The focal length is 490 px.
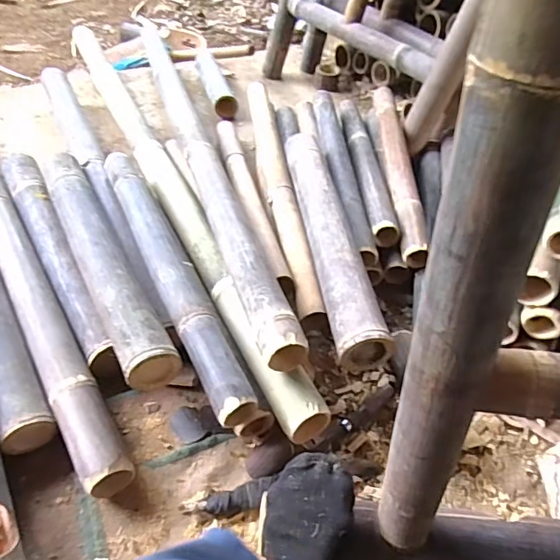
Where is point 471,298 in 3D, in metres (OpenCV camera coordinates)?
(0.128, 0.012, 0.324)

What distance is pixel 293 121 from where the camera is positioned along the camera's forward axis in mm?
1307

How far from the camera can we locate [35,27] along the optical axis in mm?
2157

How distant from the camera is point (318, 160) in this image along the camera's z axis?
3.416 feet

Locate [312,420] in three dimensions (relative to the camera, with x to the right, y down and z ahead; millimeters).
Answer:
(47, 200, 692)

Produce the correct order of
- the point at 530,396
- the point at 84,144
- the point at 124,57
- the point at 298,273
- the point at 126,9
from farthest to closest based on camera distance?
the point at 126,9
the point at 124,57
the point at 84,144
the point at 298,273
the point at 530,396

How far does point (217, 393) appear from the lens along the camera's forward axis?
67.7 cm

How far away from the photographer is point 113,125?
1329 millimetres

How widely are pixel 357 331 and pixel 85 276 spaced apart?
0.469 meters

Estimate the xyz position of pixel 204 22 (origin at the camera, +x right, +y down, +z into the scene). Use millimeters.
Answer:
(-362, -1235, 2334)

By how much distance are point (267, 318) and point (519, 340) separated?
1.514ft

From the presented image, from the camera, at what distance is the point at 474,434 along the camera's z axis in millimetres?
772

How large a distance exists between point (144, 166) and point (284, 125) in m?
0.385

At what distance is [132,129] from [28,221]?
390mm

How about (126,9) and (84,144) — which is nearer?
(84,144)

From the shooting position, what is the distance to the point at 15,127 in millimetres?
1314

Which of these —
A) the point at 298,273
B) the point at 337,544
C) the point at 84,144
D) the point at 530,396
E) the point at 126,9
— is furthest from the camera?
the point at 126,9

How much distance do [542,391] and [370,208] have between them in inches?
26.04

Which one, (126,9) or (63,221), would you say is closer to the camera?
(63,221)

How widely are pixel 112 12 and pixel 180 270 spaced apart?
6.863 ft

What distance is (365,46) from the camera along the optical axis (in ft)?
4.293

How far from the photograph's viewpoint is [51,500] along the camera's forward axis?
2.195 ft

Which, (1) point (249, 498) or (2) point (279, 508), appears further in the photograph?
(1) point (249, 498)
